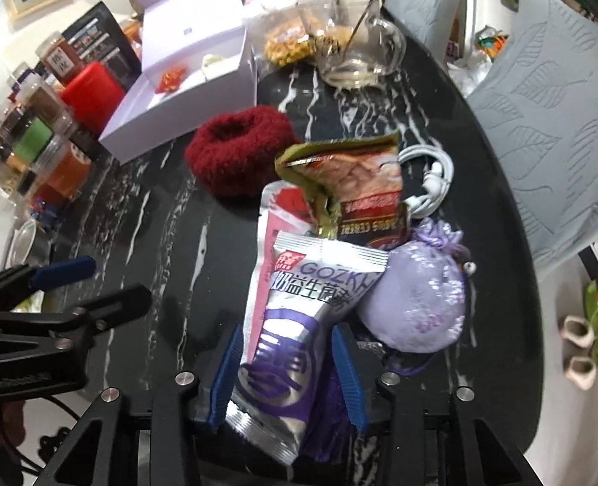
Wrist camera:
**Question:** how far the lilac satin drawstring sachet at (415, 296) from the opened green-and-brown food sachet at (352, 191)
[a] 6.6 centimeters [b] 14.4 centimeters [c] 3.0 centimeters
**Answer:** [a] 6.6 centimeters

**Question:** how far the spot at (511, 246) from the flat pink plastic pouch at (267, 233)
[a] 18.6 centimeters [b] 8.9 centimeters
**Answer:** [a] 18.6 centimeters

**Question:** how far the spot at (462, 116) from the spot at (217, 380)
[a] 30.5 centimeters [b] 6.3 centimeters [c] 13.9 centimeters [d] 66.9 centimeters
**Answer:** [a] 30.5 centimeters

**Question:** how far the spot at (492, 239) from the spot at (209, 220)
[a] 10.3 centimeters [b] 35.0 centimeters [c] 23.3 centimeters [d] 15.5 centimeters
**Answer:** [c] 23.3 centimeters

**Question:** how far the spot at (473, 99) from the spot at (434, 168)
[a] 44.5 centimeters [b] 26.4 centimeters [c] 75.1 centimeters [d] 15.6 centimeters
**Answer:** [a] 44.5 centimeters

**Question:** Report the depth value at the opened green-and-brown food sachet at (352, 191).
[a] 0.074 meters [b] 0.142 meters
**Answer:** [b] 0.142 meters

